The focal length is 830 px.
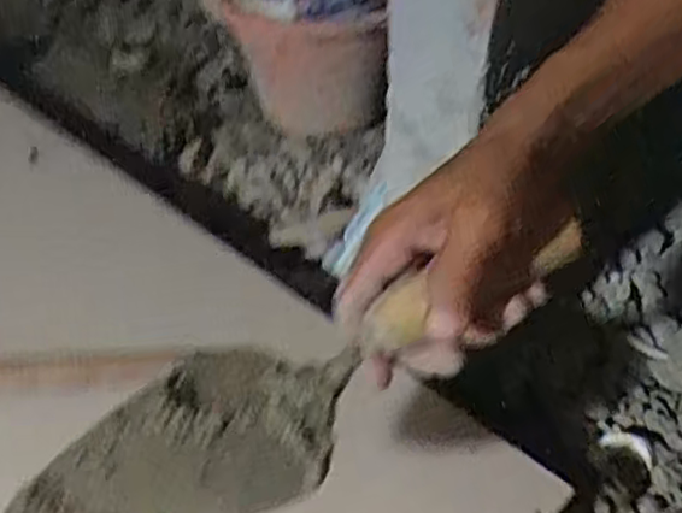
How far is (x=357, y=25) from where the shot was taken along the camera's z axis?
86.9 centimetres

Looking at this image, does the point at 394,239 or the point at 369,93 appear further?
the point at 369,93

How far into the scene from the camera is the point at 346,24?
852 mm

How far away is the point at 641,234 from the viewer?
0.829 meters

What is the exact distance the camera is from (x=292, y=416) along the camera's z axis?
419 millimetres

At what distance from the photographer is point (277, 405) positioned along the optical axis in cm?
42.1

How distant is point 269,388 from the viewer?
1.393ft

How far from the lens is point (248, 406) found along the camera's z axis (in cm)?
41.9

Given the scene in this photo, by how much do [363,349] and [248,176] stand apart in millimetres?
539

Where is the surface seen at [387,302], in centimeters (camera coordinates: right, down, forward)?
(2.3, 2.3, 41.2)

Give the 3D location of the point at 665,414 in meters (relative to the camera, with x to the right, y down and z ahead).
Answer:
(0.277, 0.135, 0.700)

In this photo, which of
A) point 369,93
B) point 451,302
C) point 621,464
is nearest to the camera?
point 451,302

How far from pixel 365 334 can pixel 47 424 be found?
0.381 meters

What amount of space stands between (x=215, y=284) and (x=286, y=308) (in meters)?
0.088

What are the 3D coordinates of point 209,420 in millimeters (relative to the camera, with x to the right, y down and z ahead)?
(-65, 81, 412)

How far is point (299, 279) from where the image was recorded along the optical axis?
0.797 meters

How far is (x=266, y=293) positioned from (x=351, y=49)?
0.291m

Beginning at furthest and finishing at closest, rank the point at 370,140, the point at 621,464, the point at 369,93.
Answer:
1. the point at 369,93
2. the point at 370,140
3. the point at 621,464

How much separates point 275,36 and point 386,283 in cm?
50.3

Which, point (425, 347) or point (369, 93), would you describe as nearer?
point (425, 347)

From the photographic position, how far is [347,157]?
34.93 inches

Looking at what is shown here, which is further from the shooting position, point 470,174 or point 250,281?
point 250,281
